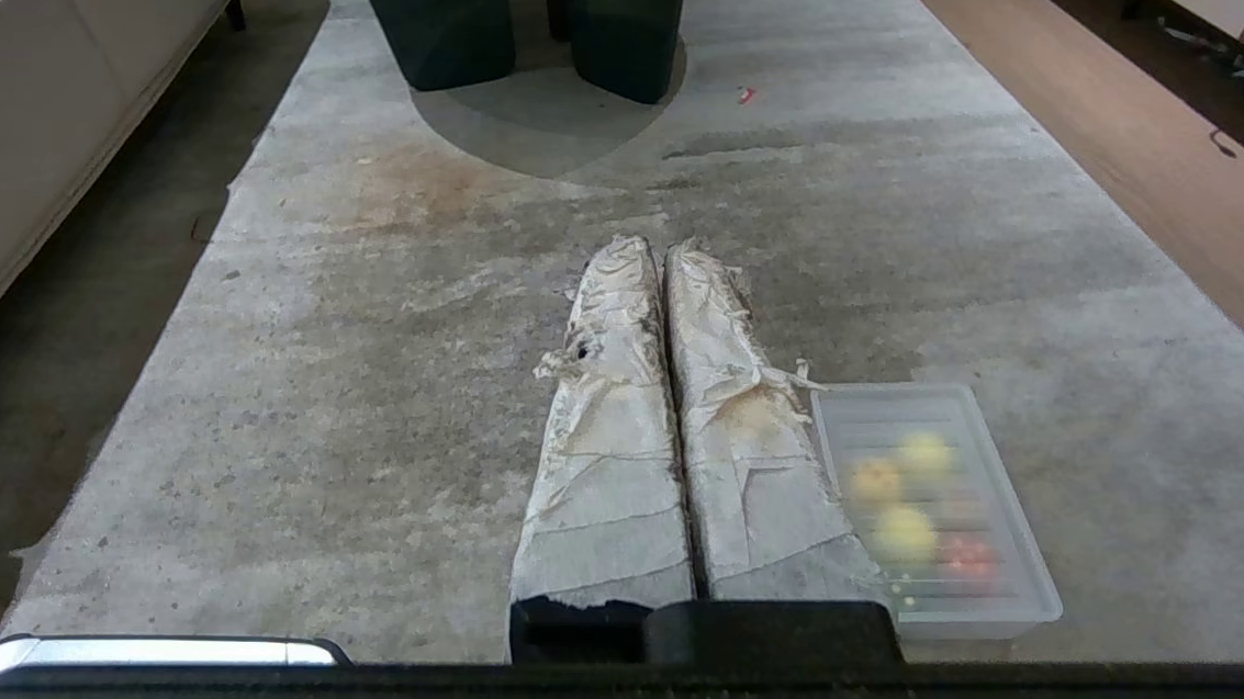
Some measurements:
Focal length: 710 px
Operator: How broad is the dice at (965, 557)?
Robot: 5.9 centimetres.
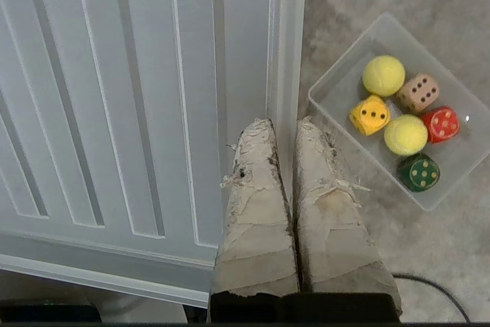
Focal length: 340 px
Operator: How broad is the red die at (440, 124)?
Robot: 4.9 centimetres.
